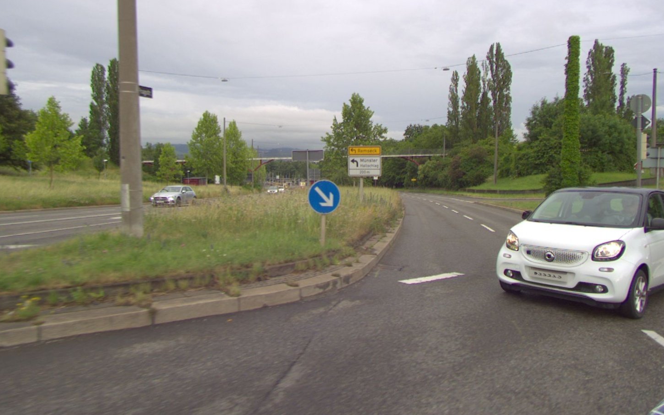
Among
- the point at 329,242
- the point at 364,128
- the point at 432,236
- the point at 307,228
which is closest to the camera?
the point at 329,242

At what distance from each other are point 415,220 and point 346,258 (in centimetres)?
1292

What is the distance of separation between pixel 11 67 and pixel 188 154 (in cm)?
6293

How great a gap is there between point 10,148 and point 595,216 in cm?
7164

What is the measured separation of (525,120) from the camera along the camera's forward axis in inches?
2520

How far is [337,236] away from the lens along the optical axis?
9.38 meters

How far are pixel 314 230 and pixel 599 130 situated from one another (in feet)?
184

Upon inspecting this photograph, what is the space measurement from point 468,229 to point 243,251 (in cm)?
1165

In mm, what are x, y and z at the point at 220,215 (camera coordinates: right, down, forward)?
(-2648, 187, 10662)

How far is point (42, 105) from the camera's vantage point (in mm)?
31712

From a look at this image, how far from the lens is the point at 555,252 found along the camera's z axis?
19.3ft

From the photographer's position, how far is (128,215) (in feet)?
27.4

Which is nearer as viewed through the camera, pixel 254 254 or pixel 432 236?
pixel 254 254

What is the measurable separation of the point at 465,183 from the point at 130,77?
2849 inches

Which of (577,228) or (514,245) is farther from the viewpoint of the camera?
(514,245)

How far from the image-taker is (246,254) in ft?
20.8

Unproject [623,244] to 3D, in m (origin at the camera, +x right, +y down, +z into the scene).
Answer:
(3.51, 0.42, 5.77)

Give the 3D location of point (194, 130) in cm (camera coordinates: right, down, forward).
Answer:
(-2088, -1111, 6706)

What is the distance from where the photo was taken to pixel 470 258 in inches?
372

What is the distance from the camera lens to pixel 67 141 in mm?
33204

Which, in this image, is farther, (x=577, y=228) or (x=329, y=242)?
(x=329, y=242)

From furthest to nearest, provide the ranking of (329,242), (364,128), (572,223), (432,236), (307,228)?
(364,128) → (432,236) → (307,228) → (329,242) → (572,223)

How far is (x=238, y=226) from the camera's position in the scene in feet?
32.4
